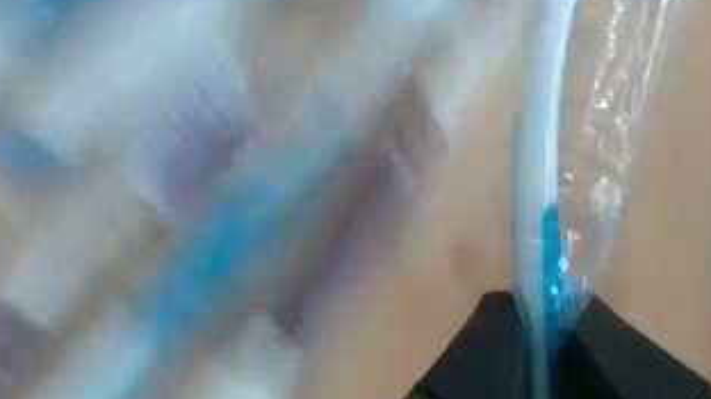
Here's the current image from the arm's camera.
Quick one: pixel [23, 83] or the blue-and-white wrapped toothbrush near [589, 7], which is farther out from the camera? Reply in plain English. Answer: Pixel [23, 83] lies farther out.
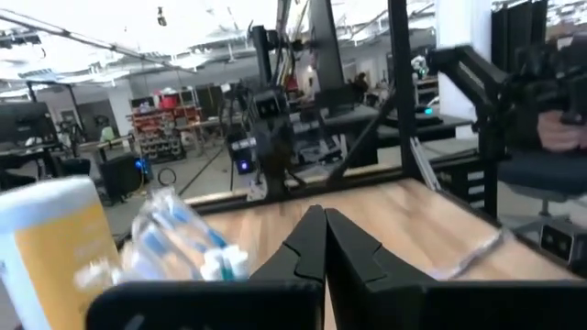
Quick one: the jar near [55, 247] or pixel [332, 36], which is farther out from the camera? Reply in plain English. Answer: Pixel [332, 36] lies farther out.
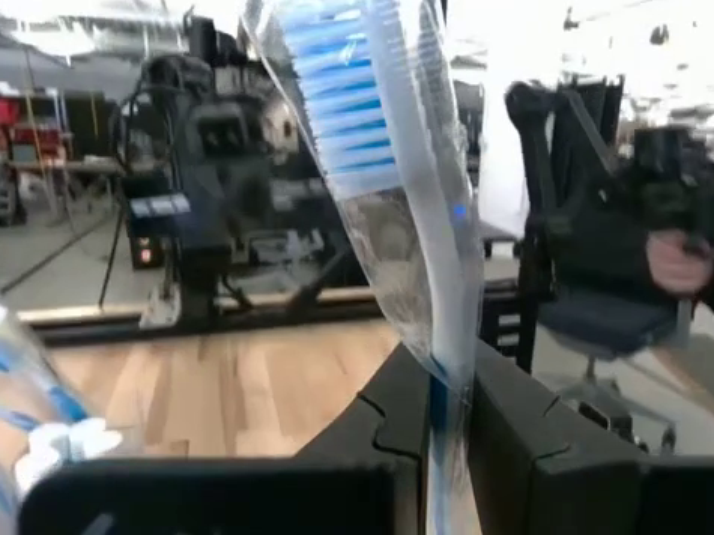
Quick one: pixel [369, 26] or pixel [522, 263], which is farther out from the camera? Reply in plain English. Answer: Pixel [522, 263] lies farther out.
